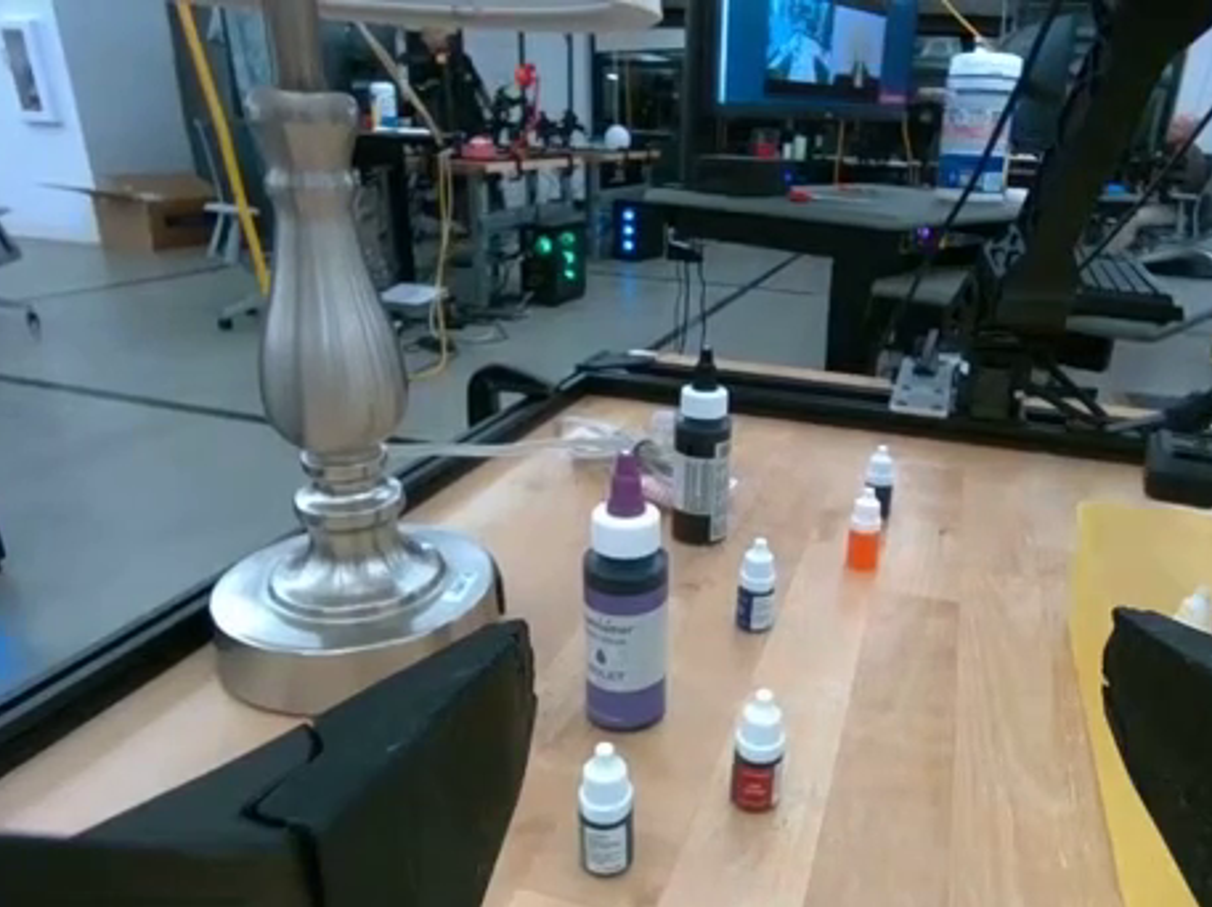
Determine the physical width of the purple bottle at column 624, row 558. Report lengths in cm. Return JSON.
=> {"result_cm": 3.2}
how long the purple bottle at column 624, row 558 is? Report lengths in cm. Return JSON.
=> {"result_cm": 11.6}
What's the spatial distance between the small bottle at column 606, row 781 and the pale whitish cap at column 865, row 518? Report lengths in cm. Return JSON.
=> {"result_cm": 26.7}
